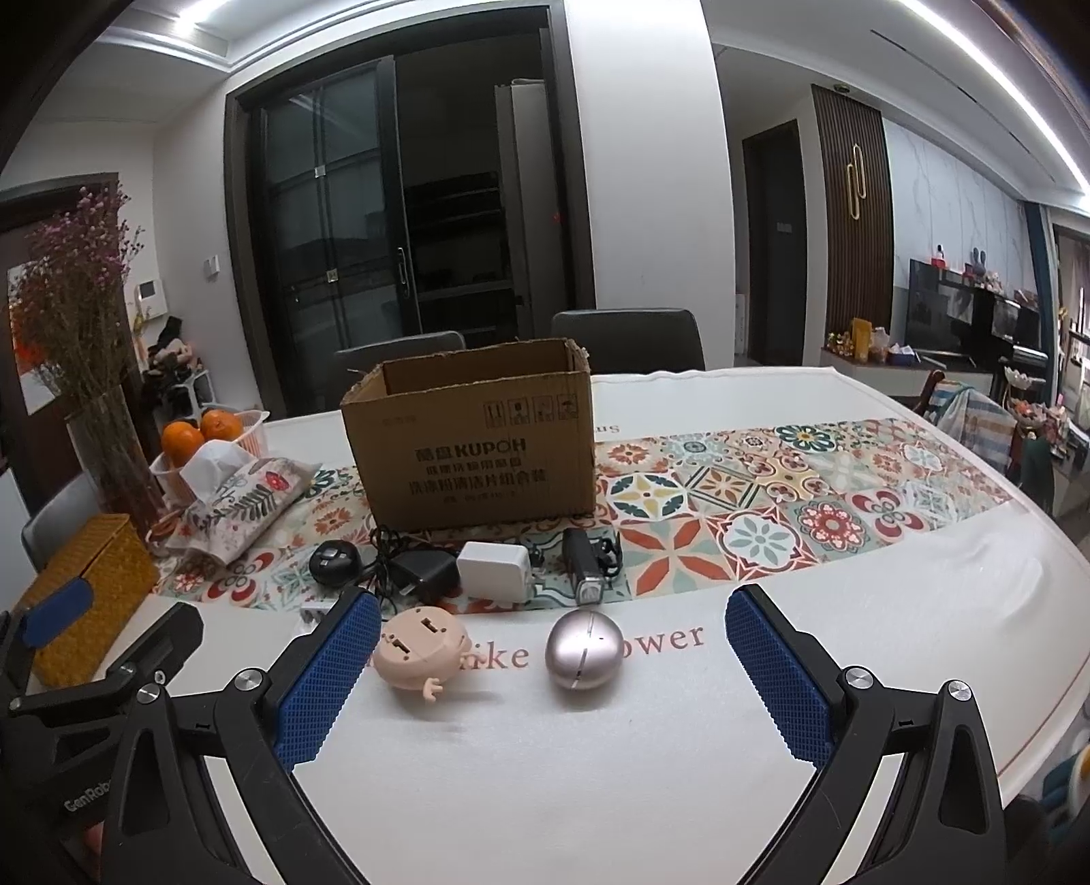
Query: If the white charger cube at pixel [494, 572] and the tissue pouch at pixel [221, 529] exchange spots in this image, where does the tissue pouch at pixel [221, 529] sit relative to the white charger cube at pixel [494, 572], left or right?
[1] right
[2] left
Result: 1
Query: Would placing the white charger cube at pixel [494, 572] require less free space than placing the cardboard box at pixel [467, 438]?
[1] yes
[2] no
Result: 1
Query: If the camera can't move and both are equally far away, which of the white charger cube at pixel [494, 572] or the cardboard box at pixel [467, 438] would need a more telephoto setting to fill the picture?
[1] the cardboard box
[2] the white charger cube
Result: 2
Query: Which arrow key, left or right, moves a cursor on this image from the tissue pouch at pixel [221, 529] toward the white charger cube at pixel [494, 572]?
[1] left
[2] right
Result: 2
